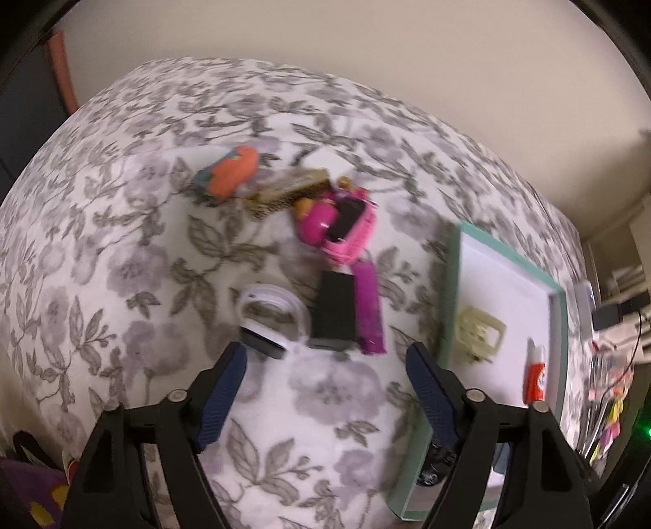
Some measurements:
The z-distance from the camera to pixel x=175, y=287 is 0.19 m.
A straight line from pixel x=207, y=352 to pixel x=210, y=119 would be 0.30 m long.
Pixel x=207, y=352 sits 0.17 m from the camera.
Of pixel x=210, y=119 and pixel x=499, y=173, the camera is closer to pixel x=210, y=119.
